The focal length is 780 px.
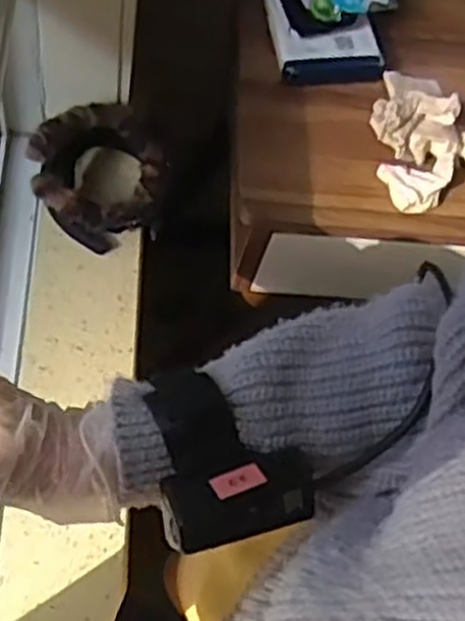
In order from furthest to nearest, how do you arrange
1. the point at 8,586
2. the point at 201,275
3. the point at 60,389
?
the point at 201,275
the point at 60,389
the point at 8,586

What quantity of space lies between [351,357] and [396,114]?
511 millimetres

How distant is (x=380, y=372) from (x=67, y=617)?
0.491 meters

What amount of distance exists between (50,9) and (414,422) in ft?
2.020

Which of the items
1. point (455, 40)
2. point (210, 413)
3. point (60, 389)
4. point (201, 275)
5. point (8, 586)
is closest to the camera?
point (210, 413)

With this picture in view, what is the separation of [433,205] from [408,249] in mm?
54

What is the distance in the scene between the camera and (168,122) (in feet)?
3.735

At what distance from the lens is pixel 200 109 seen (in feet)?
3.650

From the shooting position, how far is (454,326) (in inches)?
13.42

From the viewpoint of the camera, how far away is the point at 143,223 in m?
0.920

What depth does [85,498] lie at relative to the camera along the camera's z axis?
376 millimetres

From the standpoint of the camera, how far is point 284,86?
87.8 cm

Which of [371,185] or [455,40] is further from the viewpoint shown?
[455,40]

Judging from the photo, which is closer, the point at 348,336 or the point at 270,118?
the point at 348,336

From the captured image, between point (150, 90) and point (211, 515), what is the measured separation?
84.1cm

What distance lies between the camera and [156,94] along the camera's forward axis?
1.086m

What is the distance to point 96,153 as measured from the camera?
99.5cm

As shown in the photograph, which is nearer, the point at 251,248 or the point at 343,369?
the point at 343,369

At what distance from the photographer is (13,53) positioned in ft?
2.747

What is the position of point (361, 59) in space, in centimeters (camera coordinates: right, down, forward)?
(14.0, -27.7, 88.8)

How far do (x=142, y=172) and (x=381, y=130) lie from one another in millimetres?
272

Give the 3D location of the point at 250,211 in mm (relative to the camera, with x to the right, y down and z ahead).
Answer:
(17, -100, 800)

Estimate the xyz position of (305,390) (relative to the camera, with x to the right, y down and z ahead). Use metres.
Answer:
(0.034, 0.038, 0.383)
